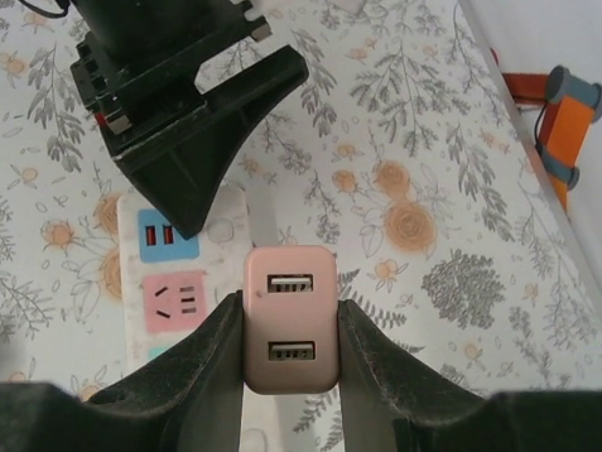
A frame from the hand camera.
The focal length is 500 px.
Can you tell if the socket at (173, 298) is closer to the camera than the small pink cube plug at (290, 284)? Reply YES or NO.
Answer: NO
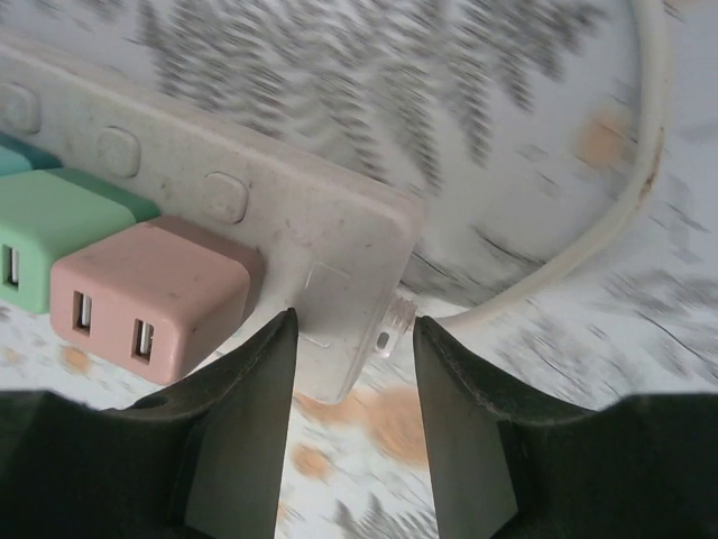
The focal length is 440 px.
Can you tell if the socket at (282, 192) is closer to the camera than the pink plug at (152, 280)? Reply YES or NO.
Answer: NO
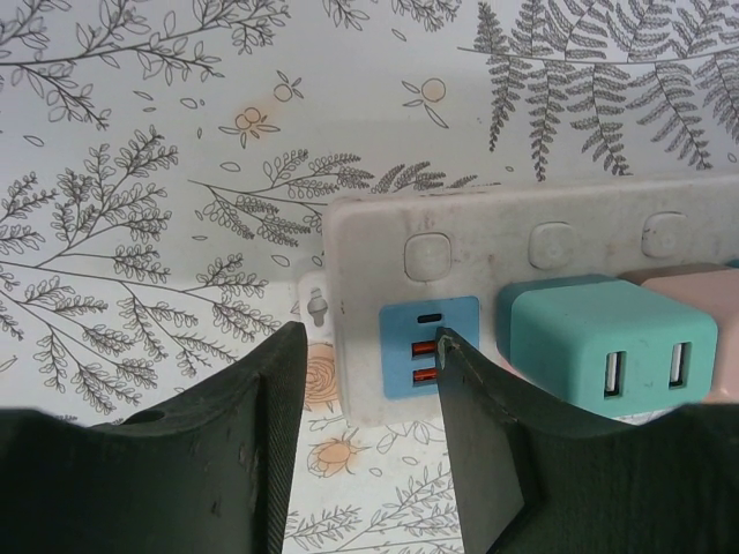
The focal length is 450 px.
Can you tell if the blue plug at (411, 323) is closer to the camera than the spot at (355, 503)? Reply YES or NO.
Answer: YES
